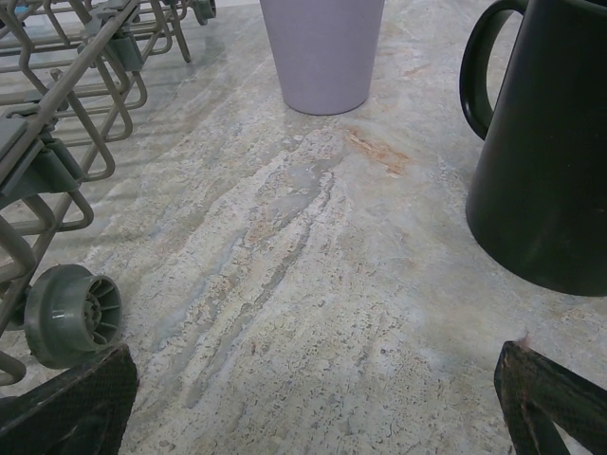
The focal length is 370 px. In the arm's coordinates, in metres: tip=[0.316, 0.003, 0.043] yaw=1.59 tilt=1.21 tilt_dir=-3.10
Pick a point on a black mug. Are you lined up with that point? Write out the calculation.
Black mug: pixel (545, 152)
Spot straight below the gripper: (322, 410)
Error right in the picture ≈ 0.076 m
Error up in the picture ≈ 0.059 m
Picture right, in the arm's axes = (cos(yaw), sin(yaw)) = (cos(1.59), sin(1.59)) = (-0.019, 1.000)
Picture up, in the arm's axes = (-sin(yaw), cos(yaw)) = (-1.000, -0.019)
Move = error right · picture right + error up · picture up = 0.076 · (-0.019, 1.000) + 0.059 · (-1.000, -0.019) = (-0.060, 0.075) m
New position = tip + move = (0.316, 0.003) + (-0.060, 0.075) = (0.256, 0.078) m
Length of the move = √((-0.060)² + 0.075²) = 0.096 m
Lined up (within 0.02 m)? 0.096 ≥ 0.02, so no
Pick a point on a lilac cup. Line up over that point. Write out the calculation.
Lilac cup: pixel (322, 52)
Spot straight below the gripper: (322, 410)
Error right in the picture ≈ 0.007 m
Error up in the picture ≈ 0.176 m
Picture right, in the arm's axes = (cos(yaw), sin(yaw)) = (cos(1.59), sin(1.59)) = (-0.019, 1.000)
Picture up, in the arm's axes = (-sin(yaw), cos(yaw)) = (-1.000, -0.019)
Move = error right · picture right + error up · picture up = 0.007 · (-0.019, 1.000) + 0.176 · (-1.000, -0.019) = (-0.176, 0.004) m
New position = tip + move = (0.316, 0.003) + (-0.176, 0.004) = (0.140, 0.007) m
Length of the move = √((-0.176)² + 0.004²) = 0.176 m
Lined up to begin with (within 0.02 m)? 0.176 ≥ 0.02, so no
